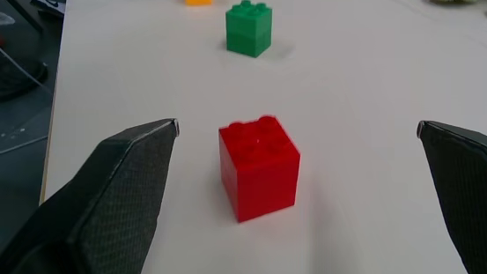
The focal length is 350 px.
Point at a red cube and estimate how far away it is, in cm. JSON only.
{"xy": [258, 166], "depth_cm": 15.1}
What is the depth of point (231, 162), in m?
0.155
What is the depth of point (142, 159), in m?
0.076
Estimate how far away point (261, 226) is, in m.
0.170
